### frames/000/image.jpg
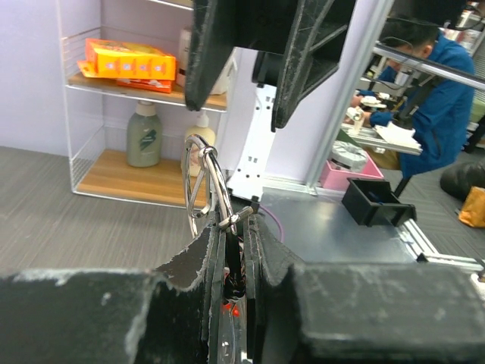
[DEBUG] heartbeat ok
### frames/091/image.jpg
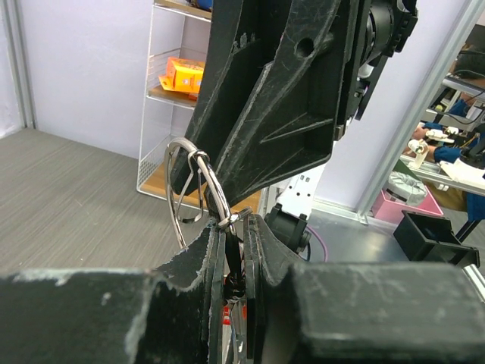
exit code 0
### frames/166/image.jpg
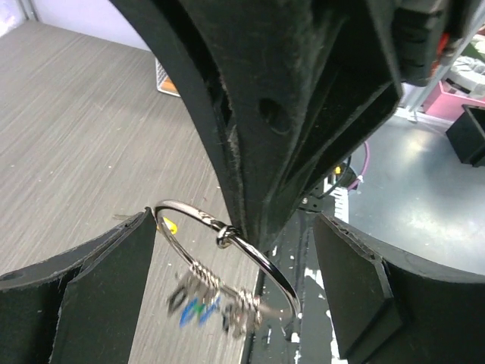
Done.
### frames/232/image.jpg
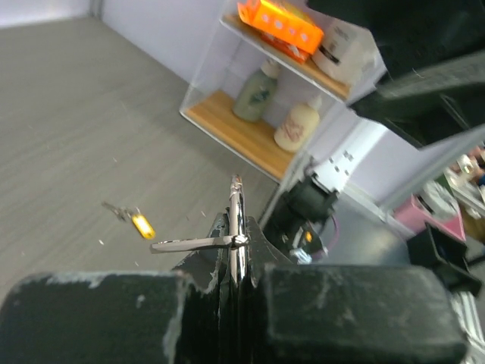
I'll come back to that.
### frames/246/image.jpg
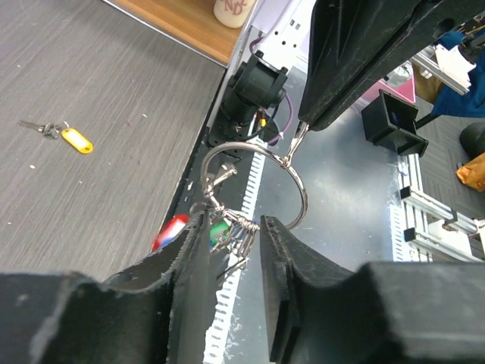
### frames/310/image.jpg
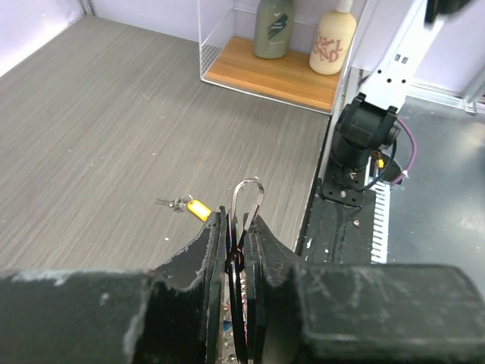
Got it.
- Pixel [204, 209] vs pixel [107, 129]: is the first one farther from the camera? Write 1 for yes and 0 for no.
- 0
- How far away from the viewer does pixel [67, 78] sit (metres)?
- approximately 0.651 m
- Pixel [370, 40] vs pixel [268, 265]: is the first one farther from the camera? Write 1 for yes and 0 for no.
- 1
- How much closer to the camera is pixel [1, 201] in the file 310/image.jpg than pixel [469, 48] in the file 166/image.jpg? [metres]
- 0.350 m
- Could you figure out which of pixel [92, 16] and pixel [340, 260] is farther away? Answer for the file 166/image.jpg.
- pixel [92, 16]
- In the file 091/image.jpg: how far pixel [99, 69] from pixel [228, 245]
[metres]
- approximately 0.819 m
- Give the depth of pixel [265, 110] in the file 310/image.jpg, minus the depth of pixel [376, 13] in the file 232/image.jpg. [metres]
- 0.467 m
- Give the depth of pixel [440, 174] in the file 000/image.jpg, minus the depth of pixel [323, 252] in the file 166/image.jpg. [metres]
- 3.144 m
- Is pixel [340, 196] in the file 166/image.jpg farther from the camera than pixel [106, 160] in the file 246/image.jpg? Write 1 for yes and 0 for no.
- 1
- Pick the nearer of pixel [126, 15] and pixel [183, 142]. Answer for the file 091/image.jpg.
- pixel [183, 142]
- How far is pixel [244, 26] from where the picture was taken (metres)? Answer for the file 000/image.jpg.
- approximately 0.188 m
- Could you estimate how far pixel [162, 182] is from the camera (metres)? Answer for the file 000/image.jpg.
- approximately 0.730 m
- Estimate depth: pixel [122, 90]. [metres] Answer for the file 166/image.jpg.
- approximately 0.639 m
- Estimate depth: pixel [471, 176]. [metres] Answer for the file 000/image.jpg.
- approximately 2.737 m
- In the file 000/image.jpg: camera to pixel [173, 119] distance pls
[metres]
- approximately 0.758 m
